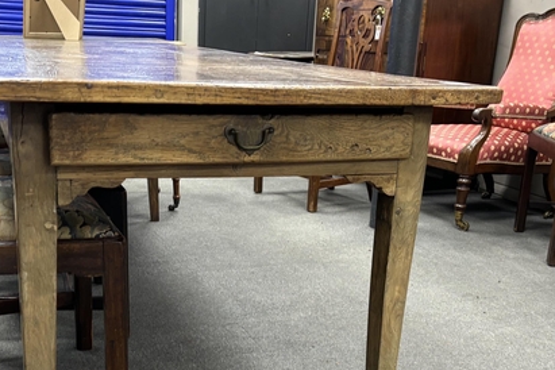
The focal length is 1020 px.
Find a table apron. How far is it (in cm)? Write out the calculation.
Position in the image: (227, 139)
Opposite edges: (51, 139), (411, 137)
Size in the image = √((411 - 51)² + (139 - 137)²) = 360 px
Real size ≈ 62.6 cm
Depth = focal length · real size / size in the image = 1020 · 62.6 / 360 = 177.4 cm
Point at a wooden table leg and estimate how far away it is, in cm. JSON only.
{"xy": [38, 295], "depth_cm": 184.4}
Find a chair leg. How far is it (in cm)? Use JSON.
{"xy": [116, 340], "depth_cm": 213.2}
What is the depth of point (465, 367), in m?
2.64
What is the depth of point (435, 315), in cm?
303.7
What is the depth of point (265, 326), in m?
2.90
